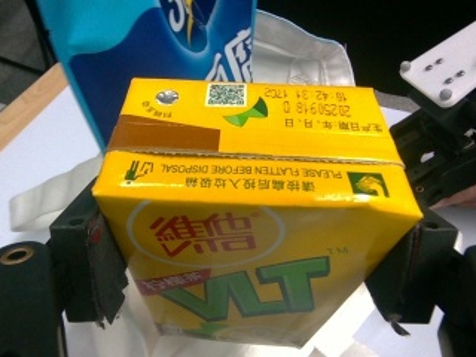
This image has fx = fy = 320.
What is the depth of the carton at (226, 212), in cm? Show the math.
Actual size: about 6.7 cm
Endpoints: (101, 207), (420, 221)
Size in the image = sqrt((420 - 101)^2 + (221 - 207)^2) = 319 px
Distance = focal length * actual size / size in the image = 320 * 6.7 / 319 = 6.7 cm
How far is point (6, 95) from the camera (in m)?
1.452
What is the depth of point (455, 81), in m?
0.202
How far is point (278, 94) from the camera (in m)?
0.086
